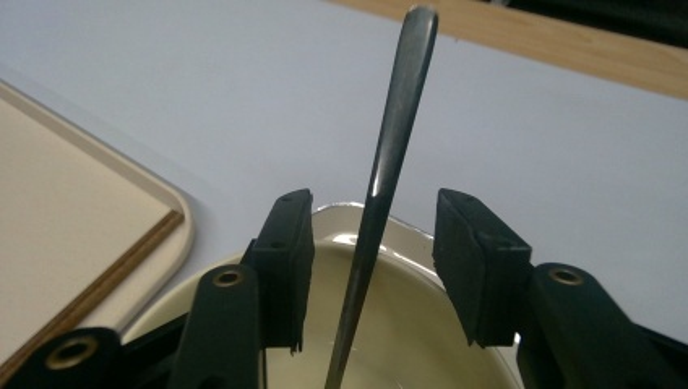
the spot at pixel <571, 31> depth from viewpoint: 31.8 centimetres
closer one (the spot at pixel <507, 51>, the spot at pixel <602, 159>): The spot at pixel <602, 159>
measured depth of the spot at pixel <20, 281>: 19.0 centimetres
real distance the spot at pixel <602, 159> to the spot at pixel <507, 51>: 14.0 centimetres
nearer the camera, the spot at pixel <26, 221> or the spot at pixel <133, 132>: The spot at pixel <26, 221>
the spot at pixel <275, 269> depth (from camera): 7.1 centimetres
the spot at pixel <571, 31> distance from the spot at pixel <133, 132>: 37.9 centimetres
